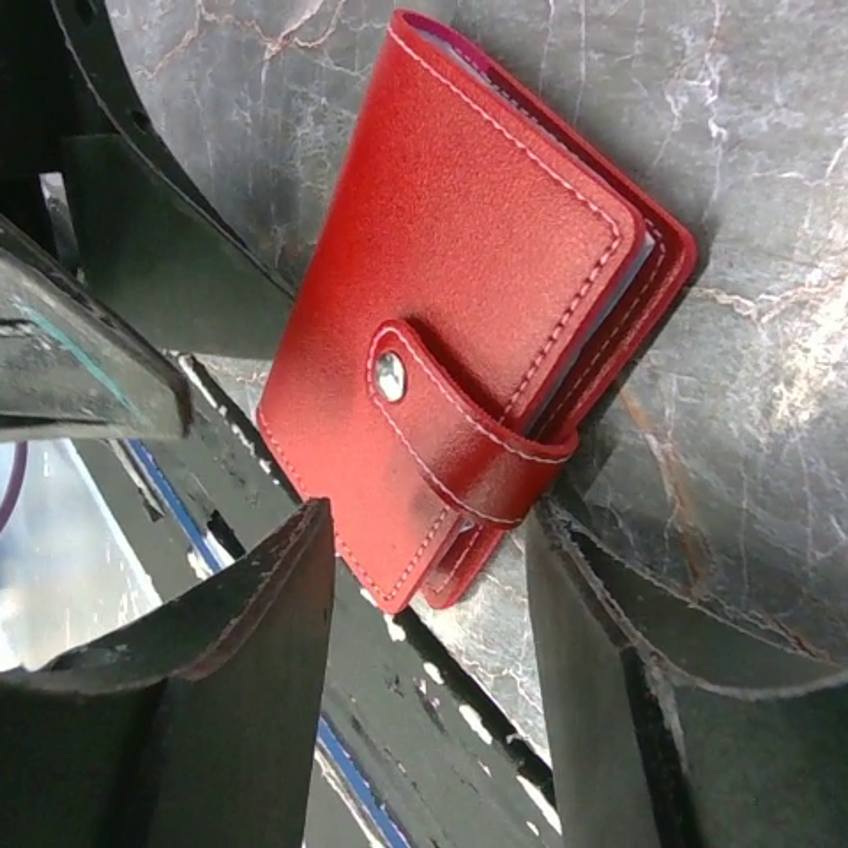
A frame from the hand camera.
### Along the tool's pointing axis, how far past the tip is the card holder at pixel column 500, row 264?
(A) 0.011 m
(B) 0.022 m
B

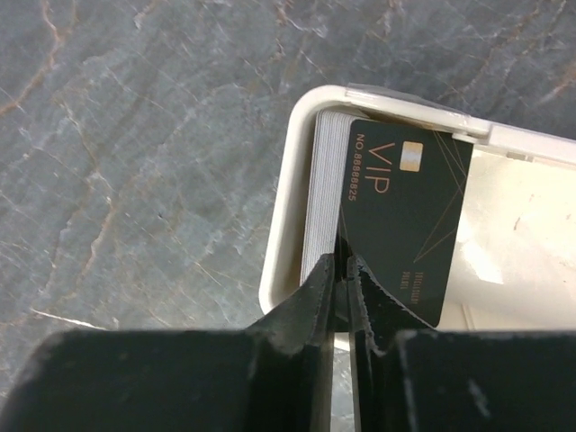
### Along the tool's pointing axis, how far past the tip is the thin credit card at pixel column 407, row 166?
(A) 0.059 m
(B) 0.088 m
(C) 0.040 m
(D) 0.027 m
D

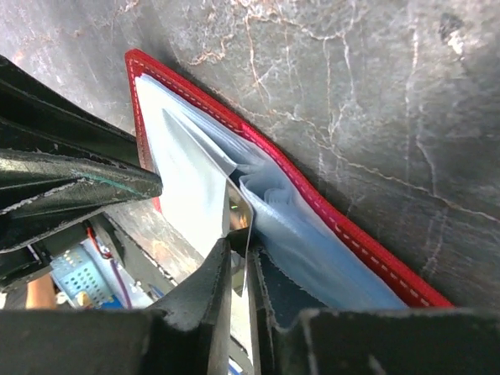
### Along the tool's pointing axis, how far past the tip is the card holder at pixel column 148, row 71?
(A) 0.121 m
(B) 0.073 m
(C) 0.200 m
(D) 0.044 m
D

